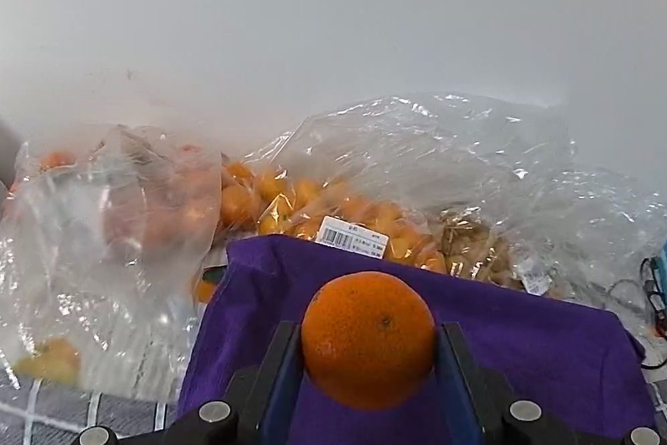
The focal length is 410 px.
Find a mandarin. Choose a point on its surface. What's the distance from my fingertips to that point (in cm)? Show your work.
Where the fingertips would meet: pixel (367, 335), depth ≈ 13.1 cm
Mandarin: pixel (368, 337), depth ≈ 10.4 cm
Ahead = object depth - fingertip depth = 10.4 - 13.1 = -2.7 cm
Right of the fingertips ≈ 0.0 cm
Down from the fingertips ≈ -0.6 cm
Straight-line distance = sqrt(ahead^2 + right^2 + down^2) = sqrt((-2.7)^2 + 0.0^2 + (-0.6)^2) = 2.8 cm
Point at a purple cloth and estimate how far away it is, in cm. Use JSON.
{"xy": [543, 358], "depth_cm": 32.1}
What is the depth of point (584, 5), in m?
0.330
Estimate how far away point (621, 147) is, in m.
0.434
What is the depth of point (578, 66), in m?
0.371
